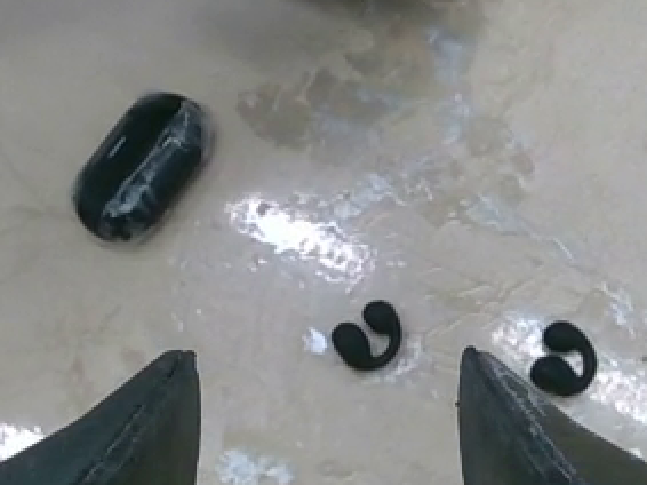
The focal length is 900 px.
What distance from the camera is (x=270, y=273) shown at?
359 mm

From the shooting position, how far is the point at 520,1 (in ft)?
1.218

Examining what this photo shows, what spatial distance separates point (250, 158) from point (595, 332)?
154 millimetres

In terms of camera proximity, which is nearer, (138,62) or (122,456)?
(122,456)

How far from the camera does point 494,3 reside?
37.3 cm

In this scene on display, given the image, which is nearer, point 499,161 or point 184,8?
point 499,161

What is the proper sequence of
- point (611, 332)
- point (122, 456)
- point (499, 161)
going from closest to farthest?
point (122, 456) < point (611, 332) < point (499, 161)

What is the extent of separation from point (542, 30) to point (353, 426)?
176mm

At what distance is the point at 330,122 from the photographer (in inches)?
14.67

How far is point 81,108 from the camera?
39.9cm

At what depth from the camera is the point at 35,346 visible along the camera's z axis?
0.370m

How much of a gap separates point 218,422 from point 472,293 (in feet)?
0.357

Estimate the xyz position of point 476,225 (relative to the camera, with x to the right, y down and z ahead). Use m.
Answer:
(0.059, -0.007, 0.348)

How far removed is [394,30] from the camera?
1.243ft

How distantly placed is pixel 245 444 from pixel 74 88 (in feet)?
0.582

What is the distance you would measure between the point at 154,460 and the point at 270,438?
9.21 inches

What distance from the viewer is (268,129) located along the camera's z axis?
1.238 feet

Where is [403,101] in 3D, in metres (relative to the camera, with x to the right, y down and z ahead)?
(0.033, -0.057, 0.369)

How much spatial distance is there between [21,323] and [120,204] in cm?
7.0

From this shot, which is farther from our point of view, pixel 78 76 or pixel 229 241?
pixel 78 76

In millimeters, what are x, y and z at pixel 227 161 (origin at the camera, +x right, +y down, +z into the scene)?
(-40, -34, 377)

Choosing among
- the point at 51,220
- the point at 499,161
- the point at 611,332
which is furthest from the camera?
the point at 51,220

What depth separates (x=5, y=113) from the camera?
1.332 ft
